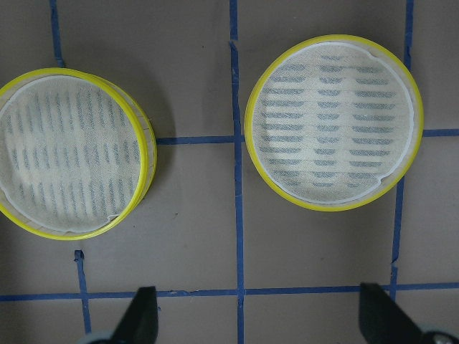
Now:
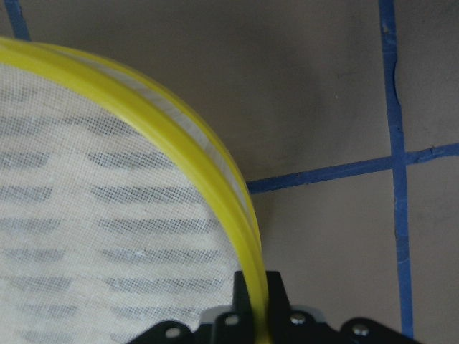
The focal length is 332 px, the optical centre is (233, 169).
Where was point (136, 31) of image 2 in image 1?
[113, 54]
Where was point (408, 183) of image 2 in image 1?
[242, 152]
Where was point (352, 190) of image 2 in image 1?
[213, 151]
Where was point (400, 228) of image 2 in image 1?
[237, 176]
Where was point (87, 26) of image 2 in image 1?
[90, 47]
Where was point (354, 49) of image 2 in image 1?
[218, 78]
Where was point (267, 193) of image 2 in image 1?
[168, 146]
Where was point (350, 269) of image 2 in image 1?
[209, 196]
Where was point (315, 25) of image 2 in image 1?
[200, 64]
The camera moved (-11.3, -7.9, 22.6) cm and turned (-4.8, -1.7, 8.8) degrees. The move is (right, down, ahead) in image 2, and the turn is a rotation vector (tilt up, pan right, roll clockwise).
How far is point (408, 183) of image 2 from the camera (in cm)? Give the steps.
Match in image 1: (242, 152)
Lens distortion: small
Without the rotation = (242, 152) rotated by (4.8, 1.7, -8.8) degrees = (247, 122)
Disparity in x = 247 - 408 = -161 px
Pixels from centre = 247 - 233 = 14 px
Depth = (focal length * move right - pixels from centre * move ahead) / disparity = (332 * (-11.3) - 14 * 22.6) / (-161) = (-3751.6 - 316.4) / (-161) = -4068 / (-161) = 25.3 cm
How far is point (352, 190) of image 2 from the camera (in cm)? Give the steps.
Match in image 1: (213, 151)
Lens distortion: small
Without the rotation = (213, 151) rotated by (4.8, 1.7, -8.8) degrees = (218, 126)
Disparity in x = 218 - 352 = -134 px
Pixels from centre = 218 - 233 = -15 px
Depth = (focal length * move right - pixels from centre * move ahead) / disparity = (332 * (-11.3) - (-15) * 22.6) / (-134) = (-3751.6 - (-339)) / (-134) = -3412.6 / (-134) = 25.5 cm
